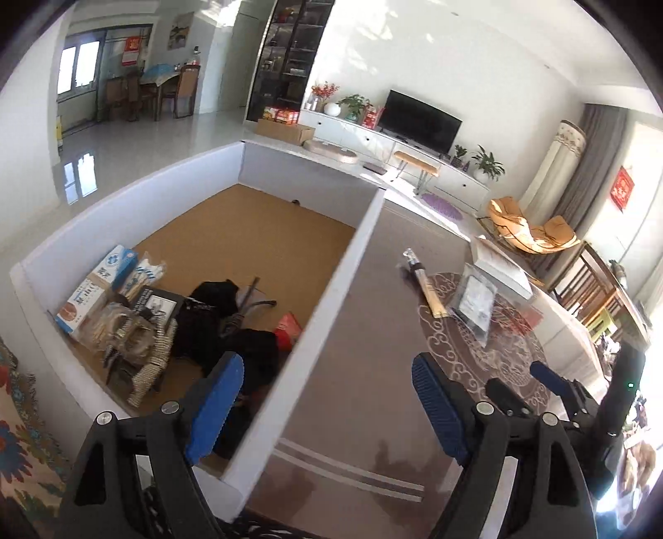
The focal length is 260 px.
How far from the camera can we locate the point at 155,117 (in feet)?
8.770

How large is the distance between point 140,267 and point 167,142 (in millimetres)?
2901

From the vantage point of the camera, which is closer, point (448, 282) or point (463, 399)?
point (463, 399)

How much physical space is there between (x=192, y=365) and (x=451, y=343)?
1.128 feet

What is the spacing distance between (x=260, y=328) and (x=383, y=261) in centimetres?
25.3

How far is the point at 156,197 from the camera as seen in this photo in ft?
0.979

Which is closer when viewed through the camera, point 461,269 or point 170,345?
point 170,345

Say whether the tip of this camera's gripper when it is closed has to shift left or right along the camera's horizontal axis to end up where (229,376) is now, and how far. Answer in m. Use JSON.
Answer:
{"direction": "left", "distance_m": 0.037}

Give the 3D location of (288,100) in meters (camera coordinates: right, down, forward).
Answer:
(-0.455, -2.378, 2.598)

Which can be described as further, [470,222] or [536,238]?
[470,222]

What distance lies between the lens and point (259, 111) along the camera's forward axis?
9.068 ft

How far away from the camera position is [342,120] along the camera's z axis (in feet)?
8.288

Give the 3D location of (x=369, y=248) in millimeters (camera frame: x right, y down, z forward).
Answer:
(82, -71, 455)

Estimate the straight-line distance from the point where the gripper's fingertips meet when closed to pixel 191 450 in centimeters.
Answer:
8.5

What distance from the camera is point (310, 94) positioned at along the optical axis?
2.500 meters

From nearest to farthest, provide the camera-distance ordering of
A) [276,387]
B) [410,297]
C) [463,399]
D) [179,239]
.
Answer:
[463,399] < [276,387] < [179,239] < [410,297]

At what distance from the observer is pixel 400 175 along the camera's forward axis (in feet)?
8.559

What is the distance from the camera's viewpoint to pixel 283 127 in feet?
8.206

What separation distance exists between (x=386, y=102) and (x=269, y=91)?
153.0 centimetres

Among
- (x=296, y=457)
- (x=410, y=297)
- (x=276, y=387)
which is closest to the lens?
(x=276, y=387)

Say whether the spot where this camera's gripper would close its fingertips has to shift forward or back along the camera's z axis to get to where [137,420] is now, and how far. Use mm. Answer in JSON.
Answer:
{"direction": "back", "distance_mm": 70}

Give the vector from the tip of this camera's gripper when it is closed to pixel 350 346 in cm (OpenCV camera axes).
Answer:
(3.1, 3.5, 16.6)

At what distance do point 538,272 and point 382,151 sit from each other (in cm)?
222.2

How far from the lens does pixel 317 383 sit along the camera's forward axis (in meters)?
0.253

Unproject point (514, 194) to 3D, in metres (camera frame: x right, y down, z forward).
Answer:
(2.287, -1.123, 2.302)

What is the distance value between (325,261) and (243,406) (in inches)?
9.78

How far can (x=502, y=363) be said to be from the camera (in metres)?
0.341
